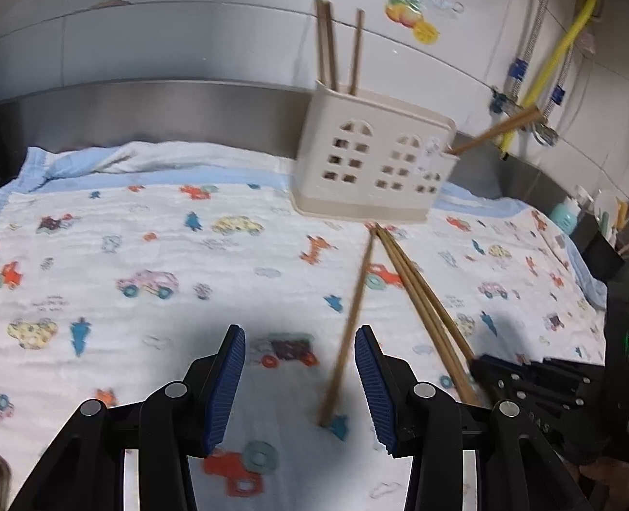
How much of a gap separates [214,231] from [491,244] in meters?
0.398

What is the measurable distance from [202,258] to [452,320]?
0.788 feet

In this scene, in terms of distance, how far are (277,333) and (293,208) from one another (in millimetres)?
167

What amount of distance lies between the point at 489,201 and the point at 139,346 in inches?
26.26

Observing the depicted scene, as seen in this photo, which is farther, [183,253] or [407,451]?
[183,253]

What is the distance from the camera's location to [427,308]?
268mm

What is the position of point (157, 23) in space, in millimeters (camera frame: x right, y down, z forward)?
(-187, -287, 244)

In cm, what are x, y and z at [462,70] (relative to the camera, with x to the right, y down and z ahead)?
(25.5, -31.1, 38.8)

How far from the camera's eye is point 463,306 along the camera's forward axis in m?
0.288

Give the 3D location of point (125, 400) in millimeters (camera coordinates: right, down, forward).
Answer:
(-117, 91, 142)

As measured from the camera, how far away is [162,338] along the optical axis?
18.3cm

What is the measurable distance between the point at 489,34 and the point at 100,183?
2.092 ft

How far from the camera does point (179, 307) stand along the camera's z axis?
0.674ft

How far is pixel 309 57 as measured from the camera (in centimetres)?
33.7

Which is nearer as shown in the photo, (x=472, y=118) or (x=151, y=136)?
(x=151, y=136)

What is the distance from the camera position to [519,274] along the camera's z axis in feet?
1.232

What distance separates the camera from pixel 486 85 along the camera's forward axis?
41.6 cm

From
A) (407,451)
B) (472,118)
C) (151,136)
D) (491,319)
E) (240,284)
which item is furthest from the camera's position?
(472,118)

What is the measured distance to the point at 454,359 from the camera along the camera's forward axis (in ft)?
0.753

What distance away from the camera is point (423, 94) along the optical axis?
41.1 cm

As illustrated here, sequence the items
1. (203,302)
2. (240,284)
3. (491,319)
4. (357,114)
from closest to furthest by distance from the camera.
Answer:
(203,302) < (240,284) < (357,114) < (491,319)

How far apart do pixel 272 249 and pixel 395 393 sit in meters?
0.214

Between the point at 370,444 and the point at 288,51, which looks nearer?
the point at 370,444
